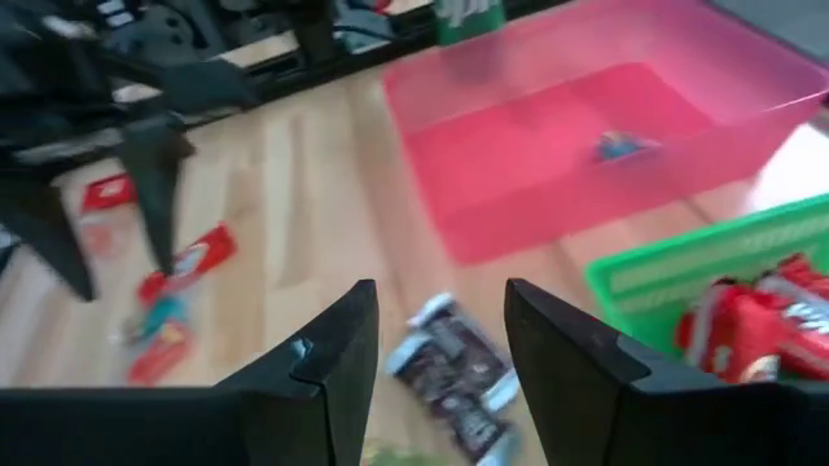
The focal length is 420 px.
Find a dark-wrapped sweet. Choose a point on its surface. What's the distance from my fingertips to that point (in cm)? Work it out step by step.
Where the fingertips would meet: pixel (453, 302), depth: about 10.9 cm
Dark-wrapped sweet: pixel (446, 364), depth: about 24.5 cm
Forward = object depth - fingertip depth = 24.5 - 10.9 = 13.6 cm
Right of the fingertips: about 0.9 cm
Down from the fingertips: about 6.0 cm
Total distance = sqrt(forward^2 + right^2 + down^2) = sqrt(13.6^2 + 0.9^2 + 6.0^2) = 14.9 cm
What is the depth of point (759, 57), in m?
0.283
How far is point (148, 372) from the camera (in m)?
0.294
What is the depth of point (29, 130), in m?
0.200
